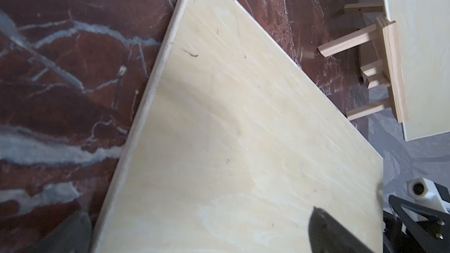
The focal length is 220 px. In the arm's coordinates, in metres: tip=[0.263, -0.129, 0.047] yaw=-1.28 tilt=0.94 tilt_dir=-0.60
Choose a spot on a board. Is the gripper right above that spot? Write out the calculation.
Board: pixel (244, 150)
Where the gripper would land: (155, 201)
Offset right in the picture: about 0.075 m
Offset up in the picture: about 0.015 m
Picture right, in the arm's axes = (cos(yaw), sin(yaw)) = (cos(-1.28), sin(-1.28)) = (0.287, -0.958)
Picture up, in the arm's axes = (-sin(yaw), cos(yaw)) = (0.958, 0.287)
Move = offset right * picture right + offset up * picture up = 0.075 * (0.287, -0.958) + 0.015 * (0.958, 0.287) = (0.036, -0.068) m
Target = tip + move = (0.263, -0.129) + (0.036, -0.068) = (0.299, -0.197) m
Distance to move = sqrt(0.036^2 + (-0.068)^2) = 0.077 m
Lined up (within 0.02 m)? 0.077 >= 0.02, so no
